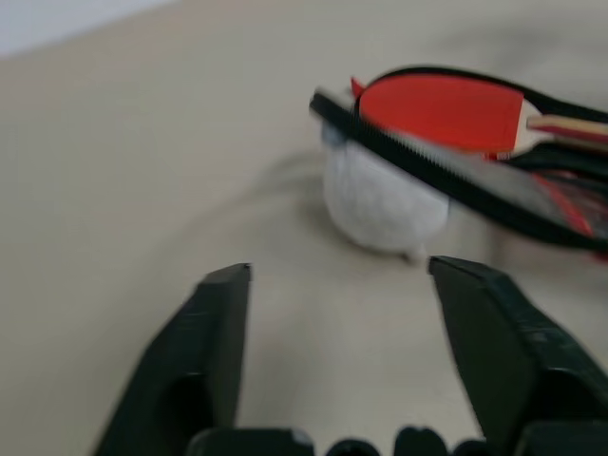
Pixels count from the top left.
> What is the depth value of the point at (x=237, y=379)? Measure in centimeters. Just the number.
7.6
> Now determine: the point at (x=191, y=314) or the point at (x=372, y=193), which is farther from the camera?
point at (x=372, y=193)
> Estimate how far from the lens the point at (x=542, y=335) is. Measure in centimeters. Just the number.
6.4
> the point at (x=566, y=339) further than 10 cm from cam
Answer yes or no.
No.
